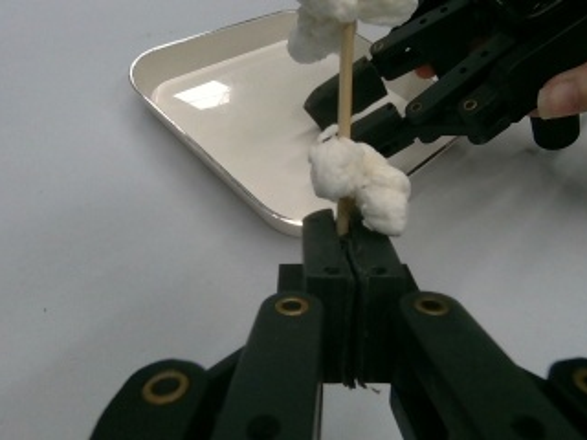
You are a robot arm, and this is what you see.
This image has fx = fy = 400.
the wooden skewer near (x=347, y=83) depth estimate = 9.9 centimetres
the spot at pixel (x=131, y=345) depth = 14.0 centimetres
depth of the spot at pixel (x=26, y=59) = 23.1 centimetres
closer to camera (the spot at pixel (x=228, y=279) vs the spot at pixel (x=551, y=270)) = the spot at pixel (x=228, y=279)
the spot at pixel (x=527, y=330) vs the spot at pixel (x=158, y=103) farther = the spot at pixel (x=158, y=103)
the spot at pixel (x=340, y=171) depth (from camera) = 8.6 centimetres
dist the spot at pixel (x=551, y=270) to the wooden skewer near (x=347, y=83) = 15.3 centimetres
